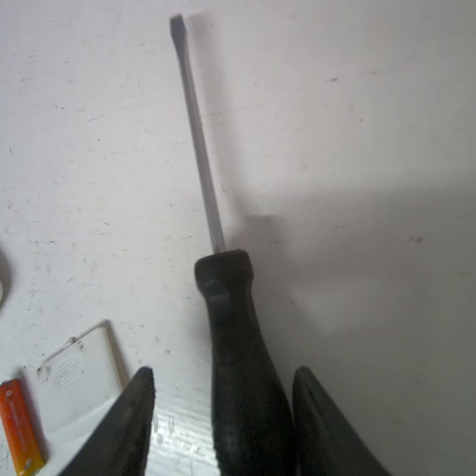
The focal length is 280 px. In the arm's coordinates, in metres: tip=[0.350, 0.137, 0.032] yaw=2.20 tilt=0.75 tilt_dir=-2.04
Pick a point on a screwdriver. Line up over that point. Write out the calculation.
Screwdriver: pixel (251, 417)
Where the gripper would land: (220, 380)
Error right in the picture ~ 0.013 m
Error up in the picture ~ -0.006 m
Picture right, in the arm's axes = (cos(yaw), sin(yaw)) = (cos(2.20), sin(2.20)) = (-0.589, 0.808)
Picture up, in the arm's axes = (-sin(yaw), cos(yaw)) = (-0.808, -0.589)
Move = error right * picture right + error up * picture up = 0.013 * (-0.589, 0.808) + (-0.006) * (-0.808, -0.589) = (-0.003, 0.014) m
New position = tip + move = (0.350, 0.137) + (-0.003, 0.014) = (0.347, 0.151) m
Distance to move = sqrt((-0.003)**2 + 0.014**2) = 0.014 m
Lined up before the move (within 0.02 m)? 0.014 < 0.02, so yes
